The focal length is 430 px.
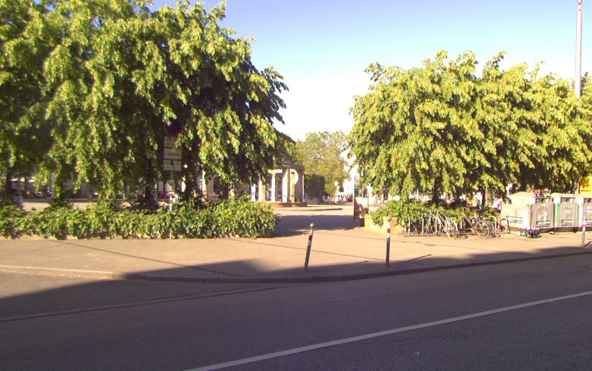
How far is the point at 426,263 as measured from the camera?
9.47 m

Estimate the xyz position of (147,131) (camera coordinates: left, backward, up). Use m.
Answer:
(4.33, -12.98, 1.51)

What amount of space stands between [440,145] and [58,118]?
12632 millimetres

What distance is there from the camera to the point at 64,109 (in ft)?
39.0

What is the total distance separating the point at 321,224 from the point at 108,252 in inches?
363

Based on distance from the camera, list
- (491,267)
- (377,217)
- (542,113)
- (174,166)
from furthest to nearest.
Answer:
(542,113) > (377,217) > (174,166) > (491,267)

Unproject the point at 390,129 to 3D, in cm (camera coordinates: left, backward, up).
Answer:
(-366, -1622, 206)

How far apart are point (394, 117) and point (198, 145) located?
279 inches

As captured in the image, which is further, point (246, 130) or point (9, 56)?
point (246, 130)

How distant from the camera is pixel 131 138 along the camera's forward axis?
12997 millimetres

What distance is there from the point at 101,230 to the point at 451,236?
11349 millimetres

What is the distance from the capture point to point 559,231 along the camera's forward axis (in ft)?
53.3

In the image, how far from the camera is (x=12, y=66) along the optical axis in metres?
12.9

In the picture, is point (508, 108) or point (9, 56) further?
point (508, 108)

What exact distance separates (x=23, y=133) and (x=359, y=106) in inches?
467

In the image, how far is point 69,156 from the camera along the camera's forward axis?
13.2 m

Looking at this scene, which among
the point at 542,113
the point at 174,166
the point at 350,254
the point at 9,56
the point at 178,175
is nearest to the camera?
the point at 350,254

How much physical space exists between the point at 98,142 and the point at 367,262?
8589 mm

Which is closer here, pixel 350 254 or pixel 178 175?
pixel 350 254

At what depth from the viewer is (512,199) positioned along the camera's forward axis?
661 inches

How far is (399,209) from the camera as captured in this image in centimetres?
1573

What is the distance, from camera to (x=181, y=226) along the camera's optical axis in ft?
45.4

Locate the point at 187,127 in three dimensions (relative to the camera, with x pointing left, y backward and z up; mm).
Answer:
(3280, -13433, 1698)
